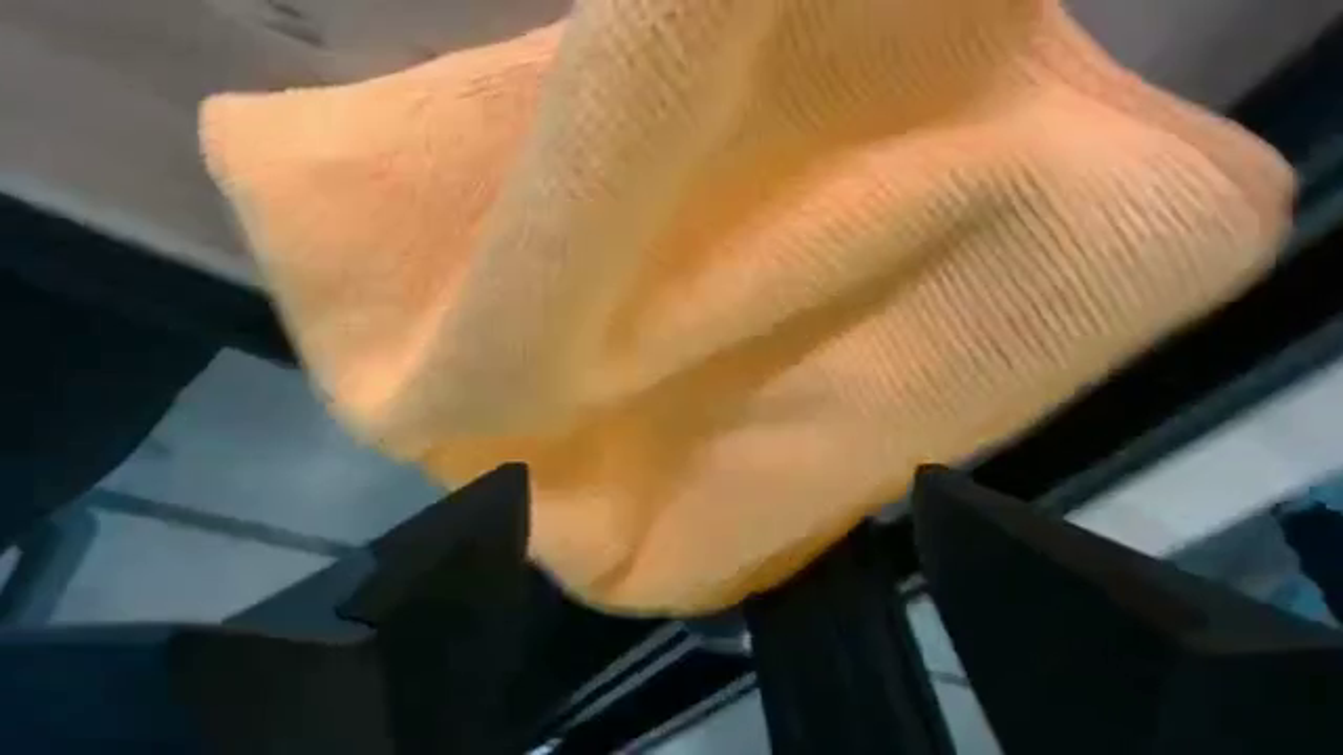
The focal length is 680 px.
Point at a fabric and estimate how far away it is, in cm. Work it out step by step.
Location: (710, 252)
Edges: (324, 389), (1263, 145)
Size in the image = sqrt((1263 - 324)^2 + (389 - 145)^2) = 970 px
True size: about 15.9 cm
Depth = focal length * true size / size in the image = 680 * 15.9 / 970 = 11.1 cm
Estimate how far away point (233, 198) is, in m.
0.111
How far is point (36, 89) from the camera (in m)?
0.109
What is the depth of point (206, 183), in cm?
12.4
